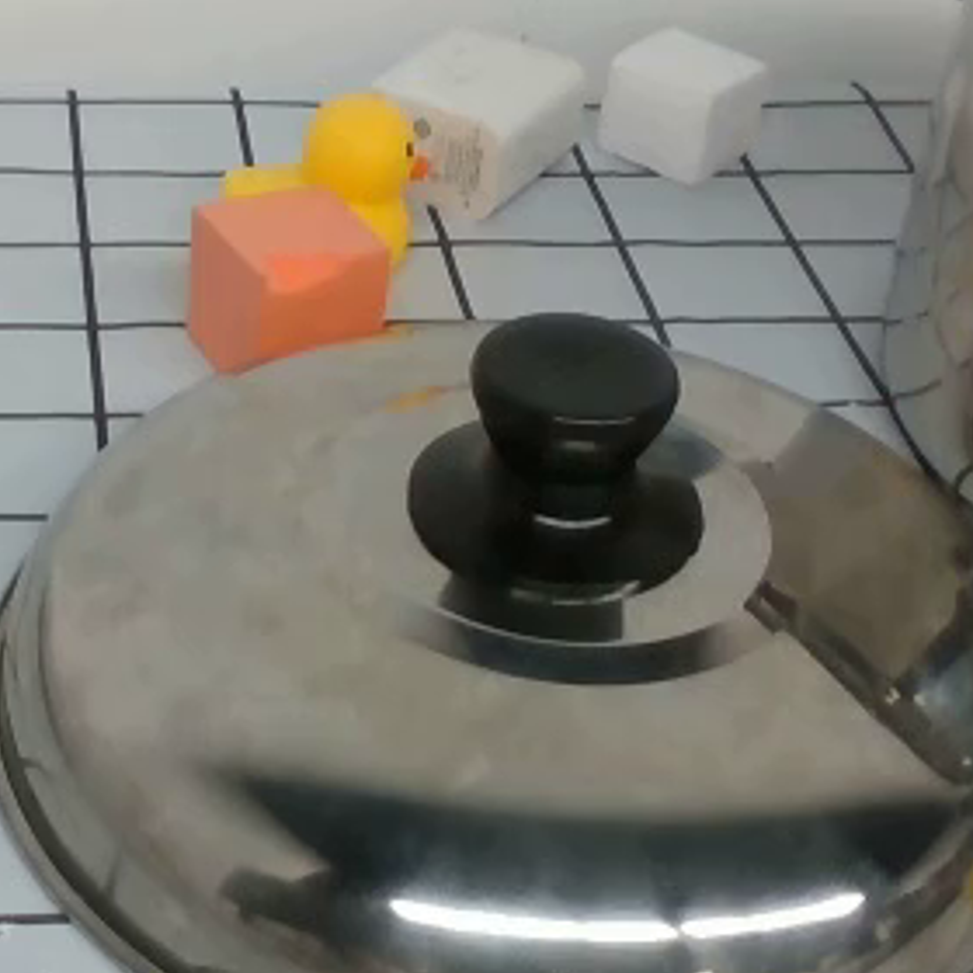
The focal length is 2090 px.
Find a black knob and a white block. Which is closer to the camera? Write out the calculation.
Black knob: pixel (575, 394), depth ≈ 35.6 cm
White block: pixel (495, 105), depth ≈ 57.6 cm
Compare the depths: 35.6 < 57.6
Closer: black knob
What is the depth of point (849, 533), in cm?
39.3
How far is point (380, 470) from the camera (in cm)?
39.0
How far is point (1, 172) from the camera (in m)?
0.592
